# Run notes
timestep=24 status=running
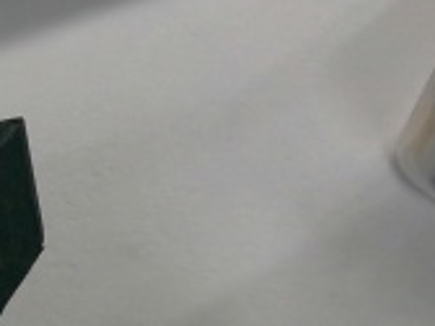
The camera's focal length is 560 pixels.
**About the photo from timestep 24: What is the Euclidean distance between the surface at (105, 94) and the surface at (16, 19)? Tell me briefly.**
The distance is about 5.1 centimetres.

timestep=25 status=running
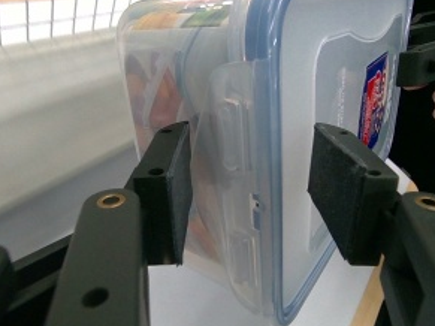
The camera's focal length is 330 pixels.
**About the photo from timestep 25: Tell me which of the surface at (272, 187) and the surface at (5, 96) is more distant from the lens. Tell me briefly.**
The surface at (5, 96), by depth.

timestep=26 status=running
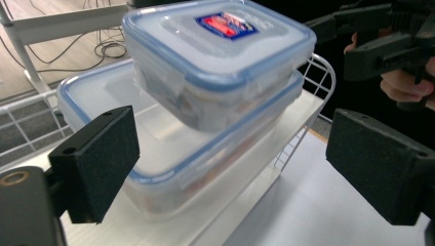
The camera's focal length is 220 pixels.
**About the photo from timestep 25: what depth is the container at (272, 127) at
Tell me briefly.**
Somewhere near 10.3 centimetres.

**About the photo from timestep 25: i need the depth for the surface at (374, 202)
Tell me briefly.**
The surface at (374, 202) sits about 8.0 centimetres away.

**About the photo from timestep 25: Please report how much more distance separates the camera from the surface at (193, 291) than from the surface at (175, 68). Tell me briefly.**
Roughly 14.0 centimetres farther from the camera.

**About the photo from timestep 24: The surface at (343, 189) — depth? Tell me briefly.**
That's 18.0 centimetres.

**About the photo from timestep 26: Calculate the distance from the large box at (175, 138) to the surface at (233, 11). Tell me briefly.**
It comes to 11.1 centimetres.

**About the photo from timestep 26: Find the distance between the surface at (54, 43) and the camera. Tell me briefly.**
Around 178.2 centimetres.

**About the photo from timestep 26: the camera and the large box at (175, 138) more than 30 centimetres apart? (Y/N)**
N

